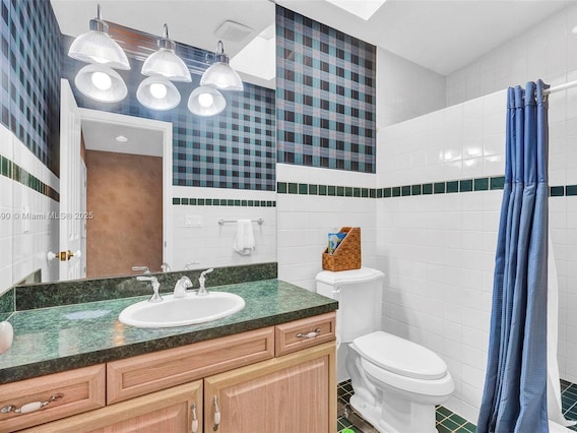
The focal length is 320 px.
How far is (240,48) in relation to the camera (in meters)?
1.77

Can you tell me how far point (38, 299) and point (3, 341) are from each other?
888 millimetres

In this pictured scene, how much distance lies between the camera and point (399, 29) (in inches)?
86.3

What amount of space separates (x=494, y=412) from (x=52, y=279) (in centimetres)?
213

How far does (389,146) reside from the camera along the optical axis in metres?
2.33

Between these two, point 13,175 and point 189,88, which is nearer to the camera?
point 13,175

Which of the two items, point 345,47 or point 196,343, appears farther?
point 345,47

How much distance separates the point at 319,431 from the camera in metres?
1.33

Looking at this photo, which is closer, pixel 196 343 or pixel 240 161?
pixel 196 343

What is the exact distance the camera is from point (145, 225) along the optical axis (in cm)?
153

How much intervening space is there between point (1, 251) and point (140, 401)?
2.11 feet

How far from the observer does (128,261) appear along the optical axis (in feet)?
4.82

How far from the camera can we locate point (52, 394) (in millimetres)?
839

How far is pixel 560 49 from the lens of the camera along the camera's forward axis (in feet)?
6.90

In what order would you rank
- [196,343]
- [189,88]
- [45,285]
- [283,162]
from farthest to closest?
[283,162] > [189,88] > [45,285] > [196,343]

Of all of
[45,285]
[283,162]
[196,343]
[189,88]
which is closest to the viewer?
[196,343]

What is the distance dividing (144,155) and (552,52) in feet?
8.69

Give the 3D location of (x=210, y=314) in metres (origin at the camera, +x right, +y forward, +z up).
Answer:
(-0.34, 1.41, -0.43)

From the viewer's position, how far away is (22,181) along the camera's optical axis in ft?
3.77

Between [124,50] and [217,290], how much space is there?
119cm

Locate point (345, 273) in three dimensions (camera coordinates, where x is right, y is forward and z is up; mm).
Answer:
(354, 1975, -354)

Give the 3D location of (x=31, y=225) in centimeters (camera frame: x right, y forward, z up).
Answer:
(-97, 122, -3)

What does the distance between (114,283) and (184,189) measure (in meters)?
0.54
